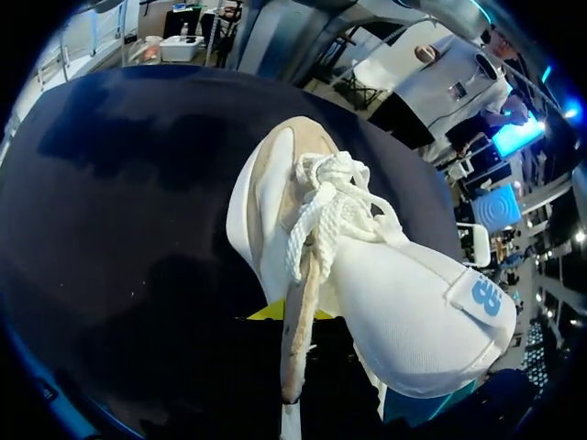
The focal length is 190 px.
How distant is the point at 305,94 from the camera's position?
382 mm

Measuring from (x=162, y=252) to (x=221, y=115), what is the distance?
233 mm

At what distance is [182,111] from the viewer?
0.244 m

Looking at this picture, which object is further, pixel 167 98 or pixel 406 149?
pixel 406 149

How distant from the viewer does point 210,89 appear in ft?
0.915

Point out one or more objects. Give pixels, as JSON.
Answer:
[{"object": "tongue", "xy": [413, 313]}, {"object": "loose laces", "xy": [330, 206]}]

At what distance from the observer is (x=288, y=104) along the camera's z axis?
1.125ft

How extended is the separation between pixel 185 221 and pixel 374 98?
265.9 cm

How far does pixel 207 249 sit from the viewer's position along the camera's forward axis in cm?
20.8

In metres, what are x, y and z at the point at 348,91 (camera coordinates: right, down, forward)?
(0.727, -1.729, 2.001)

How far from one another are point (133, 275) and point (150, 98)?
0.302 m

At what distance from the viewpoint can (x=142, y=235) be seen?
0.584ft

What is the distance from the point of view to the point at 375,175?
15.11 inches

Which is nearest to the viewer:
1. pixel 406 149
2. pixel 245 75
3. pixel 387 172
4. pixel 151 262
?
pixel 151 262

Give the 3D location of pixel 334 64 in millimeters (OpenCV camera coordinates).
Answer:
(541, -2042, 1803)

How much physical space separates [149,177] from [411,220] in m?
0.516

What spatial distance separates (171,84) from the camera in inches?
9.77

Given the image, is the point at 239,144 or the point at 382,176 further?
the point at 382,176
